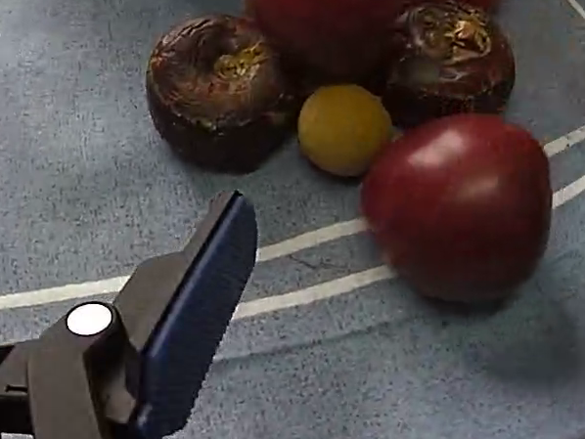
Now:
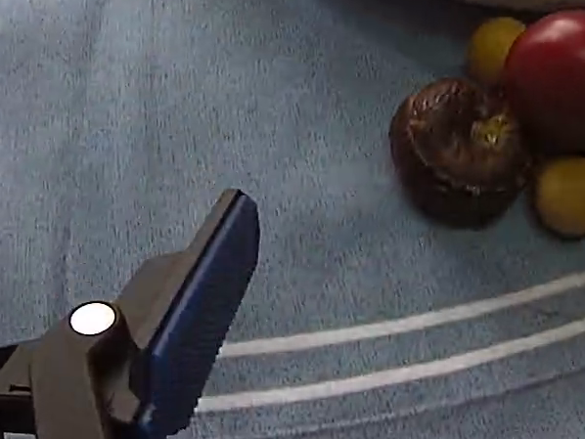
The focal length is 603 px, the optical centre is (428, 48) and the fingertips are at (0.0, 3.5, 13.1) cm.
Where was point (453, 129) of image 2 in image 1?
[191, 63]
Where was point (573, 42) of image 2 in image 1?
out of view
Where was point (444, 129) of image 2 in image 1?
[182, 64]
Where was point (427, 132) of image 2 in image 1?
[163, 69]
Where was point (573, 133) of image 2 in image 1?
[320, 53]
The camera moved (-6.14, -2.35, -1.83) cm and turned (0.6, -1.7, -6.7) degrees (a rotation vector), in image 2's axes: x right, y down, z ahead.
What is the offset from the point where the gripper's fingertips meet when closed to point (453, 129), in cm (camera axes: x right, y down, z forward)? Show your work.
In image 1: (191, 63)
Lens distortion: significant, but it mostly cancels in the depth
Corrected for the turn = (191, 63) rotated by (-0.6, 1.7, 6.7) degrees = (211, 43)
Disparity in x = 211 - 453 = -242 px
Pixels from centre = 211 - 428 = -217 px
Depth = (focal length * move right - pixels from centre * move ahead) / disparity = (603 * (-6.14) - (-217) * (-1.83)) / (-242) = (-3702.42 - 397.11) / (-242) = -4099.53 / (-242) = 16.9 cm
Right of the camera = (x - centre x) * depth / focal length = (453 - 428) * 16.9 / 603 = 0.7 cm
Down from the camera = (y - centre y) * depth / focal length = (129 - 48) * 16.9 / 603 = 2.3 cm
From the fingertips = (right, down, depth) - fingertips = (0.7, 2.3, 16.9) - (0.0, 3.5, 13.1) = (0.7, -1.2, 3.8) cm
Would closing now pinch that exact spot? no
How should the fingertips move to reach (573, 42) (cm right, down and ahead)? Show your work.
In image 1: out of view, so can't triangulate
Depth by eye ≈ 15.8 cm
Right of the camera = (x - centre x) * depth / focal length = (573 - 428) * 15.8 / 603 = 3.8 cm
Down from the camera = (y - centre y) * depth / focal length = (42 - 48) * 15.8 / 603 = -0.2 cm
From the fingertips = (right, down, depth) - fingertips = (3.8, -0.2, 15.8) - (0.0, 3.5, 13.1) = (3.8, -3.7, 2.7) cm
Would closing now pinch that exact spot? no
